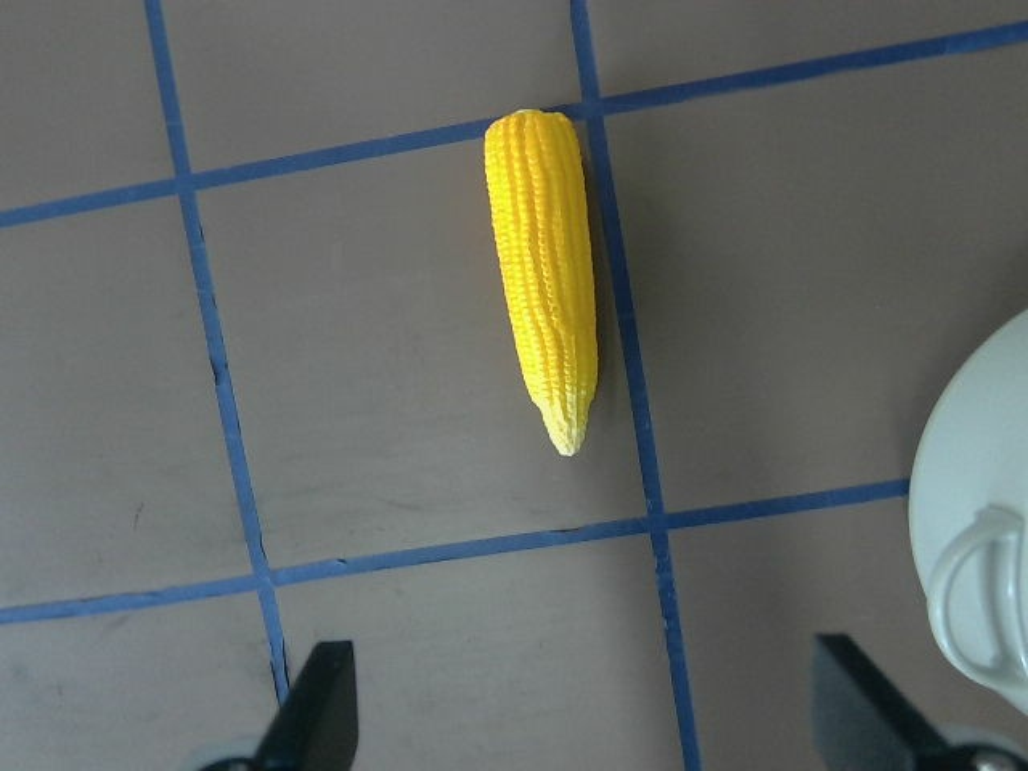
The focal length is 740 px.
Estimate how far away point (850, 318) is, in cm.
41.7
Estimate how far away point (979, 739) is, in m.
0.434
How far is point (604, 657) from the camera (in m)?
0.444
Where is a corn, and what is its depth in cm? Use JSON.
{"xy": [534, 159], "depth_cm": 37.6}
